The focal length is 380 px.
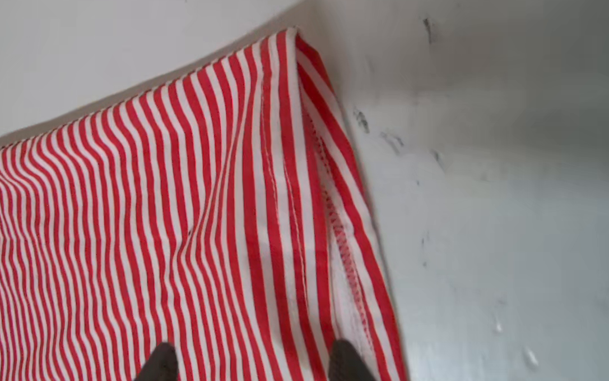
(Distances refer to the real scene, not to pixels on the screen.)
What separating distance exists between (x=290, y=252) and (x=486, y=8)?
10.8 centimetres

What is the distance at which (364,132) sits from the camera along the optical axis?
14.8 centimetres

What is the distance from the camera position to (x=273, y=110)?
14.9 centimetres

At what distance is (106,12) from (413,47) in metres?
0.159

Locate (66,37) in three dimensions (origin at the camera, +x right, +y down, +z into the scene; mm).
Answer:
(-140, -85, 197)

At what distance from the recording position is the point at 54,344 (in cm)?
24.0

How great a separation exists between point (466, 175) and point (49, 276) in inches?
9.87

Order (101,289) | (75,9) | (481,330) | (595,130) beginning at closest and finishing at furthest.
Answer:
(595,130)
(481,330)
(75,9)
(101,289)

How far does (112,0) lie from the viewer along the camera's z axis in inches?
7.09

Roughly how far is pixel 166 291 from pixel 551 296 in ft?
0.544

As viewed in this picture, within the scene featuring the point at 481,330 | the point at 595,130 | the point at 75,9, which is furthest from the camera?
the point at 75,9

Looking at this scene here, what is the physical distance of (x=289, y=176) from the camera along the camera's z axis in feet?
0.500

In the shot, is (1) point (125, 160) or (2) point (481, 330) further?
(1) point (125, 160)

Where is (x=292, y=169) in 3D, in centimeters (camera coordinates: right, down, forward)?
(-0.5, -0.8, 15.1)

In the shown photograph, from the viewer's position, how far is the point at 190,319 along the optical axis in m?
0.194

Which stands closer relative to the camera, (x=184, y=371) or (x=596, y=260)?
(x=596, y=260)

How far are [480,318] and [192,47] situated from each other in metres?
0.156

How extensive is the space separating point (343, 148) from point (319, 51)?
0.124 feet

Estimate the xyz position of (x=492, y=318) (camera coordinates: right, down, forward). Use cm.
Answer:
(6.3, 4.0, 14.6)

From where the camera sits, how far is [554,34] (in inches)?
4.83

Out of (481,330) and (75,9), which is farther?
(75,9)

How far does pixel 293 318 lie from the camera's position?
0.542 feet

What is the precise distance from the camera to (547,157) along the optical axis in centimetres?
13.0
